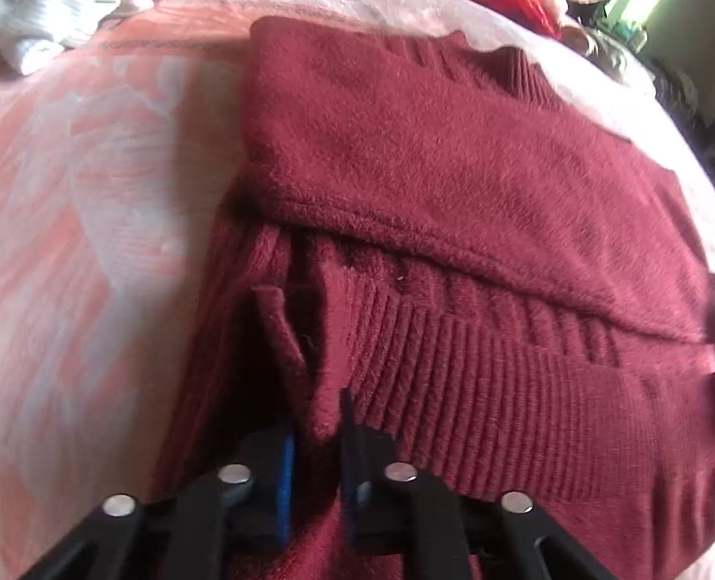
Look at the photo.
Does the point at (509,208) or the point at (164,301) sit farther from the camera?
[A] the point at (509,208) [B] the point at (164,301)
[A] the point at (509,208)
Which of the point at (194,120) and the point at (601,514) is at the front, depth-wise?
[A] the point at (601,514) [B] the point at (194,120)
[A] the point at (601,514)
Please estimate how far the point at (54,255) lies from the point at (201,464).
[A] 4.6 inches [B] 2.2 inches [C] 9.3 inches [D] 18.9 inches
[A] 4.6 inches
Am I right that the point at (54,255) is closer to the camera than the point at (201,464), or not?
[A] Yes [B] No
[B] No
What's the camera's distance to the point at (329,416)?
[A] 2.6 inches [B] 4.1 inches
[B] 4.1 inches
Distance, the point at (601,514) to the point at (194,120)?
[A] 3.8 inches [B] 12.0 inches [C] 2.1 inches [D] 6.8 inches
[B] 12.0 inches
